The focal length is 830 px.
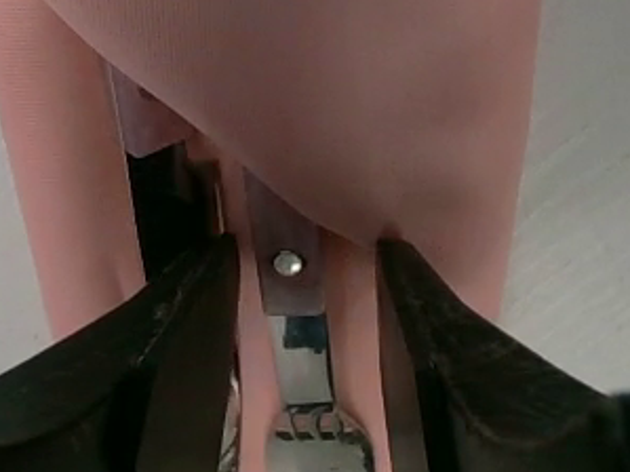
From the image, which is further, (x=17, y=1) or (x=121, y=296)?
(x=121, y=296)

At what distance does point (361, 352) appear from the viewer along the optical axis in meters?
0.170

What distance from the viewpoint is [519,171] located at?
15.2 cm

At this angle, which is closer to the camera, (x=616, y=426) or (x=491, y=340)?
(x=616, y=426)

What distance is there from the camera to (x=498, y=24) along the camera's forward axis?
0.433 feet

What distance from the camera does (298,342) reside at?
16.5cm

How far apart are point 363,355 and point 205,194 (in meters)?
0.049

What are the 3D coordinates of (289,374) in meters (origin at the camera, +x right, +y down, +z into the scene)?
(-0.005, 0.027, 0.170)

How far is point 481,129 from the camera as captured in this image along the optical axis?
0.470 feet

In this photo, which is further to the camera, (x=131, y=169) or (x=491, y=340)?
(x=131, y=169)

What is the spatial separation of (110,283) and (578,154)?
9.0 cm

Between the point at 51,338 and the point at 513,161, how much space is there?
10.0 cm

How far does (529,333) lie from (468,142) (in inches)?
2.12

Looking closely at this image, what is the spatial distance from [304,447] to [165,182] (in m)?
0.070

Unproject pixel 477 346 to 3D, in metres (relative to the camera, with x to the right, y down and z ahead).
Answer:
(0.018, 0.012, 0.094)

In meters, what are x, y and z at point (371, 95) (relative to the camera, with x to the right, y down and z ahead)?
(0.009, -0.023, 0.135)

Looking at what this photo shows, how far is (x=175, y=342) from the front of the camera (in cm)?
9.7

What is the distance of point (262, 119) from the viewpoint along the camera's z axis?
0.135 metres

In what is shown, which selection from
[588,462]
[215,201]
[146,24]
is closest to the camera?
[588,462]

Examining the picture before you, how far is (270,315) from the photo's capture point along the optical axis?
16.1cm

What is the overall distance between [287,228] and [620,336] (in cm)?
8.0

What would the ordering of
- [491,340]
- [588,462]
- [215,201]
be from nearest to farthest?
[588,462], [491,340], [215,201]

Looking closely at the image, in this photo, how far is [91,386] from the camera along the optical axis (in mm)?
83
